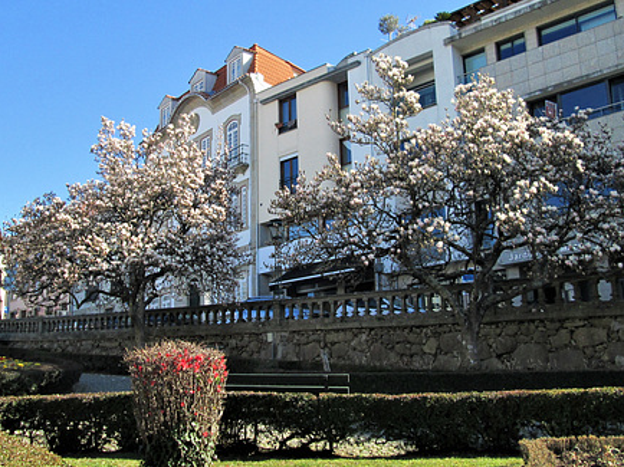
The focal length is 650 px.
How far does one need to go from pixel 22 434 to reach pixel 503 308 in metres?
12.4

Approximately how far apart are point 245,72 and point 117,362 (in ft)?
61.5

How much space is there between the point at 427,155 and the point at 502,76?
955 cm

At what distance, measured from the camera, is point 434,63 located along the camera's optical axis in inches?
1015

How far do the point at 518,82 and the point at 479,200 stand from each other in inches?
337

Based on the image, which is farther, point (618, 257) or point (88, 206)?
point (88, 206)

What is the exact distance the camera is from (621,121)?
2098cm

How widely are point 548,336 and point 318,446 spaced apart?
9.14 m

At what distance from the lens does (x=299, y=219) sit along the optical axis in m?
17.9

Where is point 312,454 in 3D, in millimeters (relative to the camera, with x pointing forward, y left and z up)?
(9629, -3, -3266)

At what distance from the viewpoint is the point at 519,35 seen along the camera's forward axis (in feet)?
79.9

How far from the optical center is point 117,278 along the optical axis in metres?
22.8

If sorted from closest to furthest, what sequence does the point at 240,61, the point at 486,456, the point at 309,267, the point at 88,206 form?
the point at 486,456
the point at 88,206
the point at 309,267
the point at 240,61

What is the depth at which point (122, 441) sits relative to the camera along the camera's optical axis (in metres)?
9.94

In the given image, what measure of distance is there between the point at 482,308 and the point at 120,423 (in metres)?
9.67

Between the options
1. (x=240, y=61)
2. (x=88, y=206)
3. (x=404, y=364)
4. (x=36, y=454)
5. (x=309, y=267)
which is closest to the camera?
(x=36, y=454)

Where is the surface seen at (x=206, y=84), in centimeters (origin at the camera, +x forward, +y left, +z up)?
(3969, 658, 930)

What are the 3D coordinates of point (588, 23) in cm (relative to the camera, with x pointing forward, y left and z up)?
(2265, -956, 727)

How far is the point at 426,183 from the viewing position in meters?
16.1

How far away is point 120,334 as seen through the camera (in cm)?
2739

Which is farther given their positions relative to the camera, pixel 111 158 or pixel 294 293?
pixel 294 293

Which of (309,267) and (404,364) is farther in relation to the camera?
(309,267)

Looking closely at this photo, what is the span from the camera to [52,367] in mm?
16364
